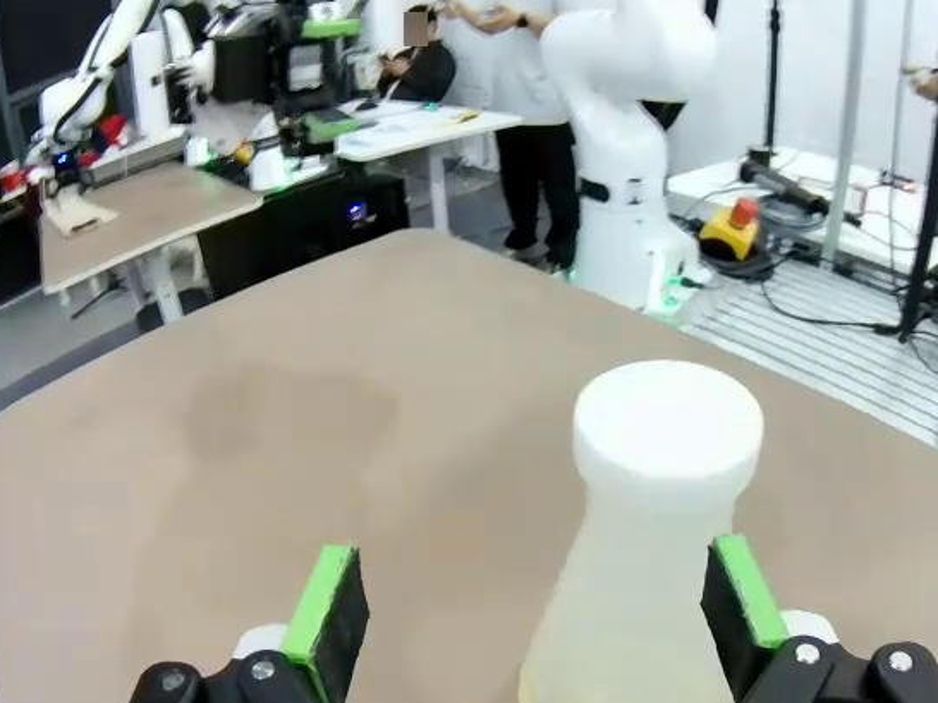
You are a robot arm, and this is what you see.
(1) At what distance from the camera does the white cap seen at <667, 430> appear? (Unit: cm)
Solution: 15.6
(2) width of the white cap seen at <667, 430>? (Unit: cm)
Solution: 4.8
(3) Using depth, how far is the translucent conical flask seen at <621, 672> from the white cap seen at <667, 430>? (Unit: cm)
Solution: 8.2
